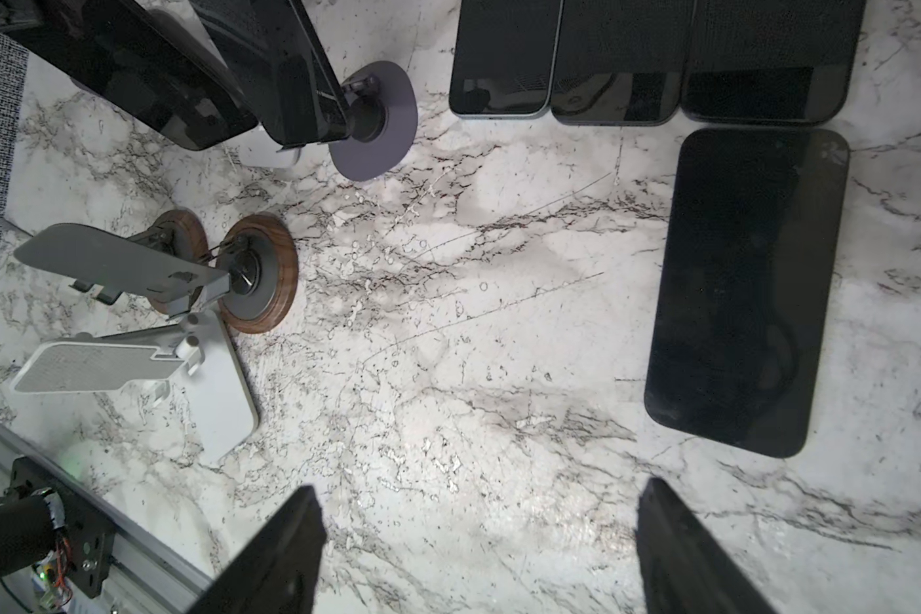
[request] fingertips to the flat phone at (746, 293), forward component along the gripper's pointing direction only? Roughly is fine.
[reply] Roughly 13 cm ahead of the tips.
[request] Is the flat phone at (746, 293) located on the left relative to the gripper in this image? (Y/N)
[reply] N
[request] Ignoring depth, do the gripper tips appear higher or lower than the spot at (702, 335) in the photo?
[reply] The gripper tips are lower in the photo.
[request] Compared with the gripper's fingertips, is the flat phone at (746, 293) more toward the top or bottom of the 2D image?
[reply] The flat phone at (746, 293) is nearer the top of the 2D image than the gripper's fingertips.
